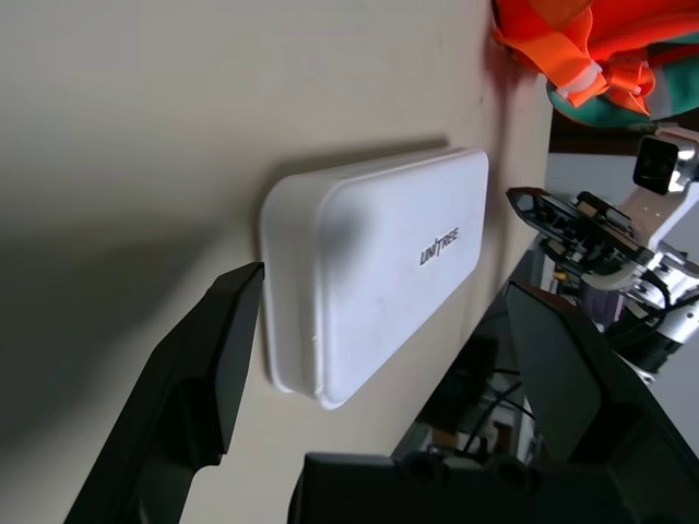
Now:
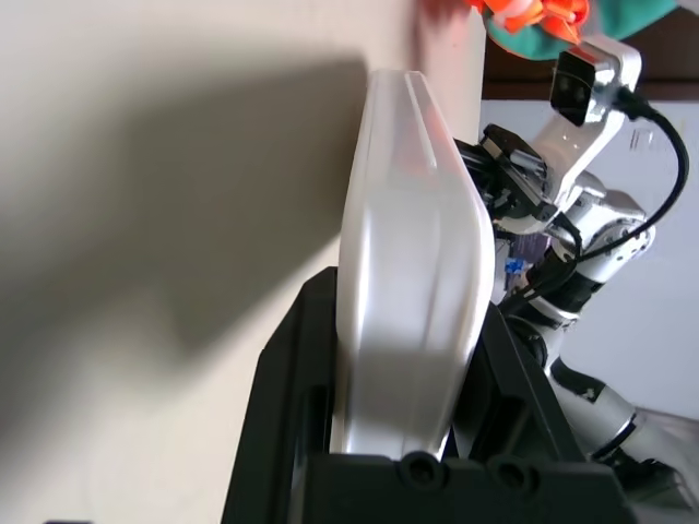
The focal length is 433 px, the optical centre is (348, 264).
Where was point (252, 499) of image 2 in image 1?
on the gripper
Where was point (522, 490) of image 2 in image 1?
on the gripper
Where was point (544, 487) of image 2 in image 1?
on the gripper
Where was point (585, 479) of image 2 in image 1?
on the gripper
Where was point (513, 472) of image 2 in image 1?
on the gripper
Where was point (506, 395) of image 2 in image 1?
on the gripper
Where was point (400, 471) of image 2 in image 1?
on the gripper
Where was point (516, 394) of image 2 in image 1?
on the gripper
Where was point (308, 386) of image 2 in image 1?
on the gripper
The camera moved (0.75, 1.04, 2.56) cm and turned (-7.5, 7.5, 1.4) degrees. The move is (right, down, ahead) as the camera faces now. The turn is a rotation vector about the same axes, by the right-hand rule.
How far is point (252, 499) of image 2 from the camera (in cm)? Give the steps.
Match in image 1: it moves with the camera, so can't triangulate
Estimated depth ≈ 6.1 cm
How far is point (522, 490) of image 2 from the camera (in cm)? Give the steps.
Match in image 1: it moves with the camera, so can't triangulate
Estimated depth ≈ 6.0 cm
